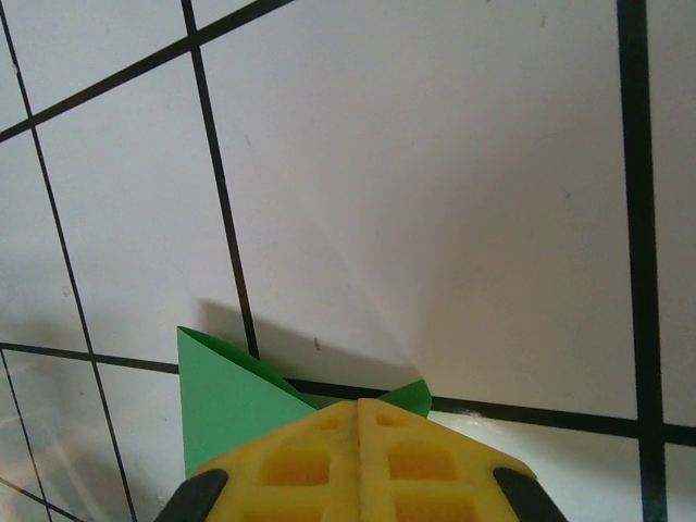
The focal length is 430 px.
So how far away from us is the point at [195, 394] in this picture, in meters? Around 0.130 m
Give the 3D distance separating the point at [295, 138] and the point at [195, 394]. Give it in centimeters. Around 8.2 cm
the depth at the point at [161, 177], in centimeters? Around 13.7 cm
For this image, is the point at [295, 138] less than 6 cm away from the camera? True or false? False
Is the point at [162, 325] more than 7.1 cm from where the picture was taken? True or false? True
